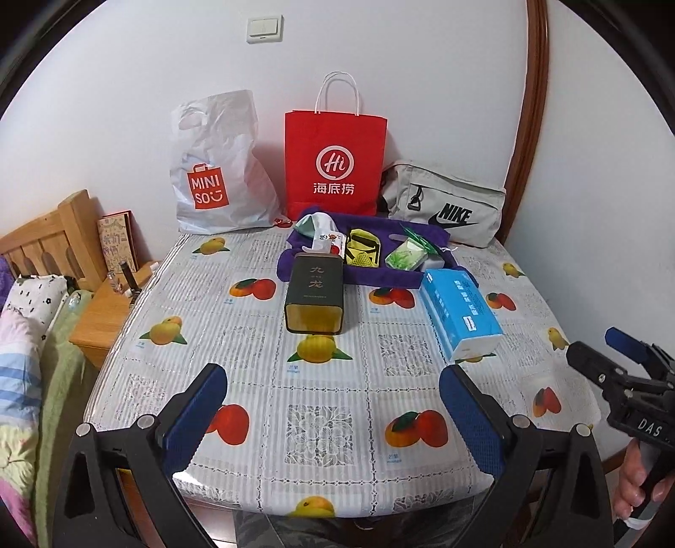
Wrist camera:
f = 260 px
The scene depth at the blue tissue pack near (460, 314) is 34.9 cm.
The scene depth at the fruit-print tablecloth near (329, 422) is 28.1 cm.
The scene depth at the purple cloth near (380, 276) is 45.5 cm.
The scene depth at the grey Nike bag near (447, 211) is 57.5 cm.
The scene depth at the red paper bag near (336, 165) is 53.8 cm.
The scene depth at the yellow pouch near (363, 249) is 52.0 cm.
In camera coordinates, the surface at (300, 353) has a depth of 35.3 cm.
